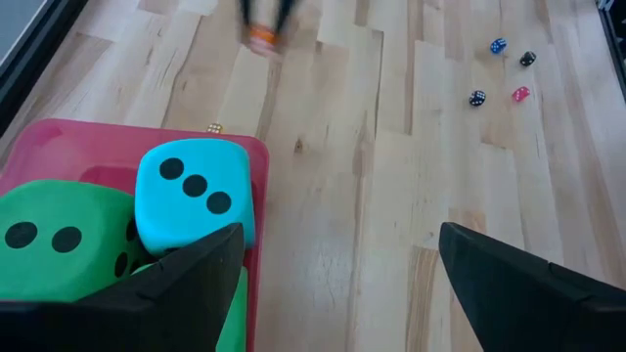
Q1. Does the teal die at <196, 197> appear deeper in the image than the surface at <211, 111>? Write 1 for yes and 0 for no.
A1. 0

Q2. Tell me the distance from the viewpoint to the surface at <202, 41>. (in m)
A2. 0.374 m, roughly.

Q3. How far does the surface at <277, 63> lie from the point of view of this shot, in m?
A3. It's about 0.379 m away.

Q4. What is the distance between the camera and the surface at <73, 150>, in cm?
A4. About 26.4 cm.

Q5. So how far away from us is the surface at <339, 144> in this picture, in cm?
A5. It's 35.1 cm away.

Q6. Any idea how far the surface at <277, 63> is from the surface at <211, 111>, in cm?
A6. My estimate is 10.1 cm.

